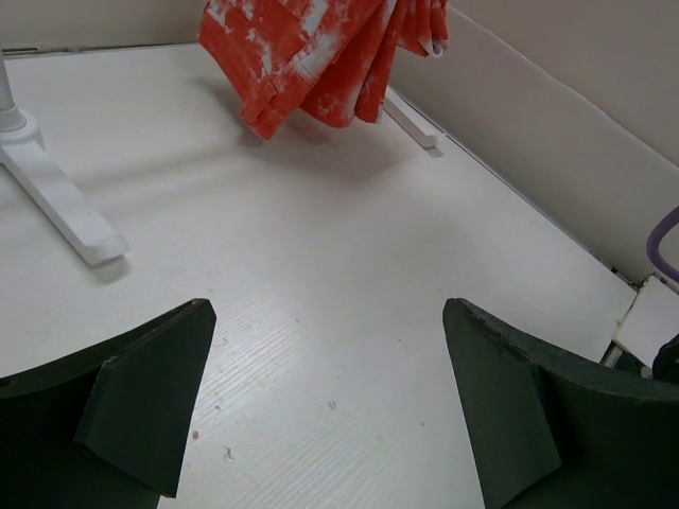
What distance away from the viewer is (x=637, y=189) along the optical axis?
58.6 cm

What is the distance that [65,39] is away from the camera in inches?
21.20

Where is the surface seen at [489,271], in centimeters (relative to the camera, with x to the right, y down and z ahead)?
(18.1, 1.4, 51.0)

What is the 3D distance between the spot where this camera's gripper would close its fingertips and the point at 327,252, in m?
0.30

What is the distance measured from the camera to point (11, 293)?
31.5 cm

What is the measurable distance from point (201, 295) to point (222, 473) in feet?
0.48

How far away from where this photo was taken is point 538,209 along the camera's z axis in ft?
2.15

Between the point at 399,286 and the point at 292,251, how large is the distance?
120 mm

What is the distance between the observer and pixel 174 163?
455 mm

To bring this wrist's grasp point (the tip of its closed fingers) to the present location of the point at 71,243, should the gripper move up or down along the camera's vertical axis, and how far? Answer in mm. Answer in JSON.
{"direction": "up", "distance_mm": 31}

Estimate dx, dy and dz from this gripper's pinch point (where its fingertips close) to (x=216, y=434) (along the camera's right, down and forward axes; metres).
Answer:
(-0.085, 0.110, 0.150)

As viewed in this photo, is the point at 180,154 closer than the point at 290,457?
No

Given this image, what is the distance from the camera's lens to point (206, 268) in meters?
0.38

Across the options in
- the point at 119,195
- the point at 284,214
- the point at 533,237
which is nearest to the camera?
the point at 119,195

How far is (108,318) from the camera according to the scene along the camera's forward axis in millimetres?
327

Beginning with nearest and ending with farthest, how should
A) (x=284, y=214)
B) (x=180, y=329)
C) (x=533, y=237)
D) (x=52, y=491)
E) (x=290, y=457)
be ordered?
(x=52, y=491)
(x=180, y=329)
(x=290, y=457)
(x=284, y=214)
(x=533, y=237)

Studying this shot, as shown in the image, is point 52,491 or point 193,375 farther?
point 193,375

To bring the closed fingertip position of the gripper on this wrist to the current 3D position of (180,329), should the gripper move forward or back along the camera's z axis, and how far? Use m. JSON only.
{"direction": "back", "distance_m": 0.030}

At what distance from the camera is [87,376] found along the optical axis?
0.257ft

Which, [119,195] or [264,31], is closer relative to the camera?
[119,195]

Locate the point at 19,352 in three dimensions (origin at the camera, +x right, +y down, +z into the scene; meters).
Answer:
(-0.230, 0.065, 0.292)

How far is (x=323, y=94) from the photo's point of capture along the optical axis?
517mm

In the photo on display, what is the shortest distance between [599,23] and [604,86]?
80 mm

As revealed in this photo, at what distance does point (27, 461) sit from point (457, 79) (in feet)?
2.50

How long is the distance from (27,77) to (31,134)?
0.470 ft

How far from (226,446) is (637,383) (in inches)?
11.27

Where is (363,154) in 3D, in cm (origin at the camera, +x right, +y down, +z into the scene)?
(2.9, -14.8, 57.9)
